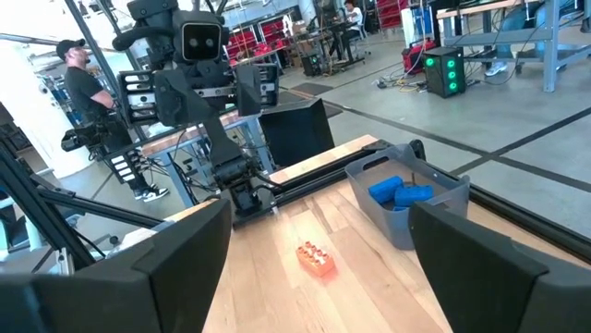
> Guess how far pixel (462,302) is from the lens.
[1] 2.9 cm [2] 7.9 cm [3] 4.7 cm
2
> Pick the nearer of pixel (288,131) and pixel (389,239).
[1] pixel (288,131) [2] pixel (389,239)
2
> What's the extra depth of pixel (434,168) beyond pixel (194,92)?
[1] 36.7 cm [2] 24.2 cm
2
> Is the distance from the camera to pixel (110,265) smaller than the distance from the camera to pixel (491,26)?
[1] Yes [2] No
1
